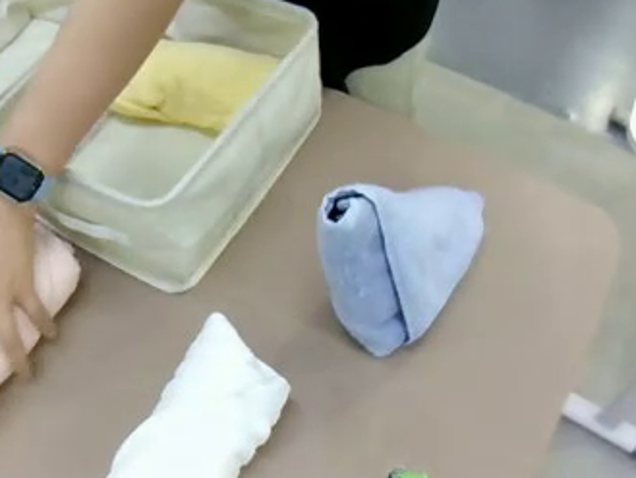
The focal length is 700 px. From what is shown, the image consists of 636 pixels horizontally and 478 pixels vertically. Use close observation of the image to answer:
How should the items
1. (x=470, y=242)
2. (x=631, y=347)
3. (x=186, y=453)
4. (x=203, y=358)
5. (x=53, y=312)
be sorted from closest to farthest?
(x=186, y=453) → (x=203, y=358) → (x=53, y=312) → (x=470, y=242) → (x=631, y=347)

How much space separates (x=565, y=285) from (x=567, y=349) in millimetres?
68

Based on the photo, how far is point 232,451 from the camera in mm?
516

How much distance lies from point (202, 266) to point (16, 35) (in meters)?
0.462

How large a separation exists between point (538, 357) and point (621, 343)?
1.181 metres

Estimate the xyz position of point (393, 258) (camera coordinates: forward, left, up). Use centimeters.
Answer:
(53.4, -5.8, -1.4)

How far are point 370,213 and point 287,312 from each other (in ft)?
0.611

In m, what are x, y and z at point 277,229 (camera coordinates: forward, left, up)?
(0.697, 0.040, 0.010)

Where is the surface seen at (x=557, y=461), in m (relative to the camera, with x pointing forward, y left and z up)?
(1.486, -0.557, -0.488)

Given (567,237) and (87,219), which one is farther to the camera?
(567,237)

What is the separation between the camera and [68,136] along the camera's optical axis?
549 mm

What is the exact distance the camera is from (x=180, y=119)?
0.739 meters

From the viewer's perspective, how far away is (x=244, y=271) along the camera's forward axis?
67.0cm

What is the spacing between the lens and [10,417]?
0.580 meters

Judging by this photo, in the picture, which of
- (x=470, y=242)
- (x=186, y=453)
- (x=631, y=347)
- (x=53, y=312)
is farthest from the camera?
(x=631, y=347)

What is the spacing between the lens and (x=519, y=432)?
0.589 m

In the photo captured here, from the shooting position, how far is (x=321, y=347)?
2.060ft

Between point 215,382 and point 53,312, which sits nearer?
point 215,382

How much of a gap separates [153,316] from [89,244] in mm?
96

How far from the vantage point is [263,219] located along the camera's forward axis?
703 millimetres

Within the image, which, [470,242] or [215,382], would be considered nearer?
[215,382]

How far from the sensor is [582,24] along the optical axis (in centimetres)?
231.9

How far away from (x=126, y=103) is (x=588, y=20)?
2081 mm
